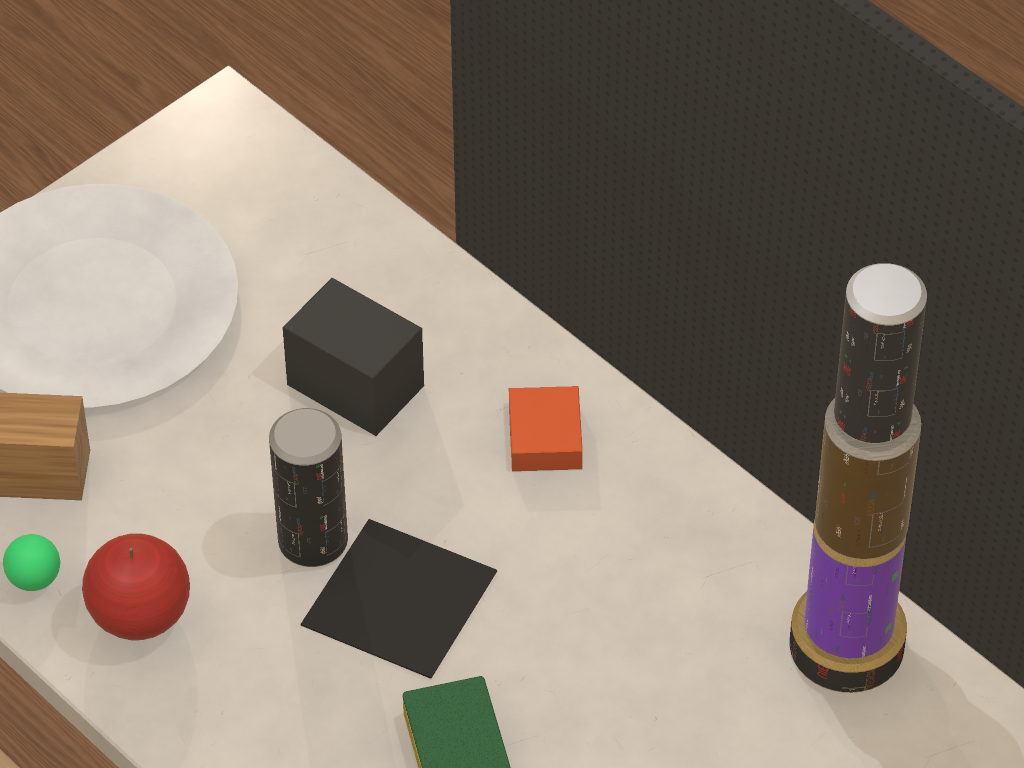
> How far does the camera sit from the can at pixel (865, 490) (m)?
2.55
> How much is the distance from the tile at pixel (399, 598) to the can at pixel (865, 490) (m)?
0.41
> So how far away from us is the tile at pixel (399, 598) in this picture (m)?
2.78
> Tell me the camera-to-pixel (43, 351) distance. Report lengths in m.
2.94
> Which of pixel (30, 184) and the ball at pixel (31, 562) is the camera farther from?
pixel (30, 184)
